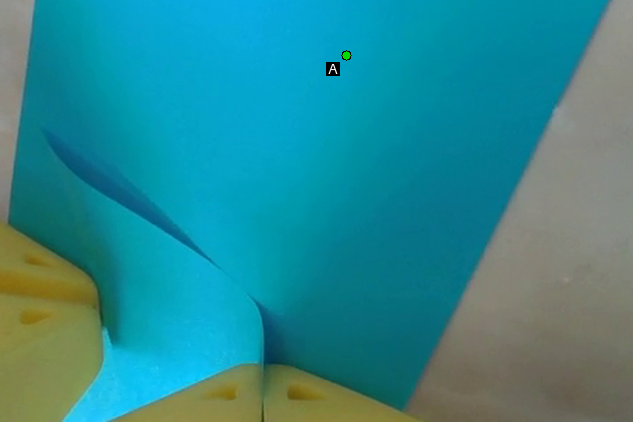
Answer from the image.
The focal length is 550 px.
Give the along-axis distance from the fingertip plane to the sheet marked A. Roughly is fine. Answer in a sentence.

To be level with the sheet marked A, the gripper must still advance 12 mm.

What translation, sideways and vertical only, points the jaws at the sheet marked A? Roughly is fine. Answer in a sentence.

The horizontal and vertical correction to target the sheet marked A is 12 mm to the right and 55 mm up.

